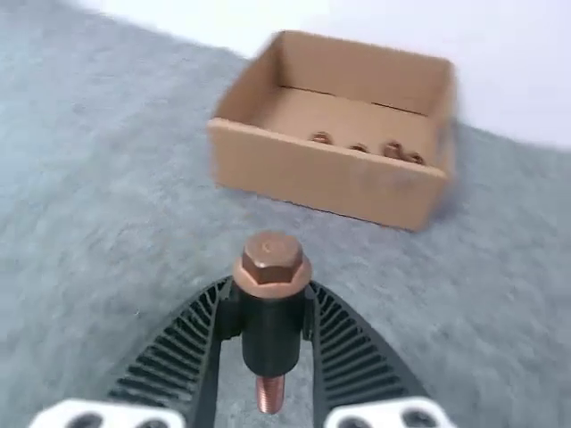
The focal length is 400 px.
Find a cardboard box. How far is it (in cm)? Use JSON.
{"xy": [366, 94], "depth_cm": 46.4}
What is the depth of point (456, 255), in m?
0.33
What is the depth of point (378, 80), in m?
0.45
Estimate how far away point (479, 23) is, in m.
0.40
